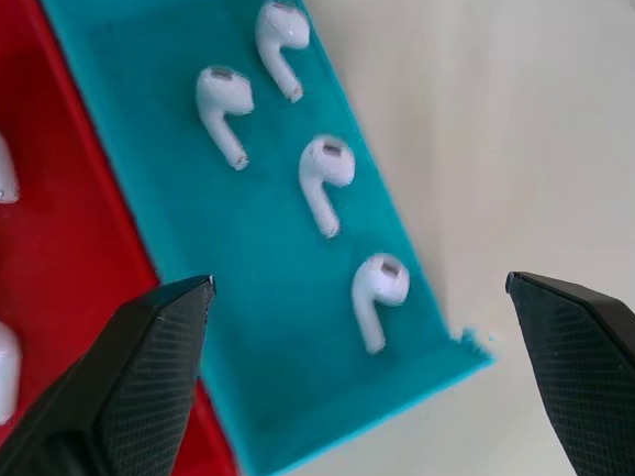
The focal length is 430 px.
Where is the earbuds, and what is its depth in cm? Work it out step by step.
Pixel: (323, 168)
Opposite edges: (313, 215), (335, 138)
Apparent size = √((335 - 313)² + (215 - 138)²) = 80 px
True size ≈ 3.3 cm
Distance from the camera = focal length × true size / apparent size = 430 × 3.3 / 80 = 17.7 cm
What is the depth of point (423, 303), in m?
0.187
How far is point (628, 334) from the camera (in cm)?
6.8
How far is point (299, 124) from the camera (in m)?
0.192
